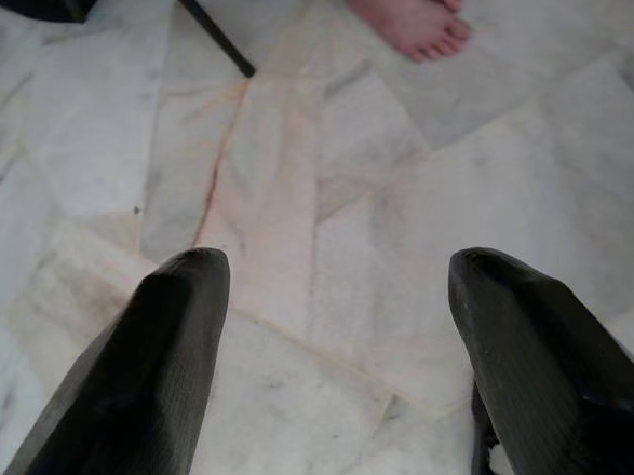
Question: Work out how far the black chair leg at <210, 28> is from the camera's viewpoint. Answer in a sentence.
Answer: The distance from the camera to the black chair leg at <210, 28> is 69 cm.

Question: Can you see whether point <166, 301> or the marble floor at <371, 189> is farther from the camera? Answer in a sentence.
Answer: Of the two, point <166, 301> and the marble floor at <371, 189>, the farther is the marble floor at <371, 189>.

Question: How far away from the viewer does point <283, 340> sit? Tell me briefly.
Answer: Point <283, 340> has a depth from the camera of 66 cm.

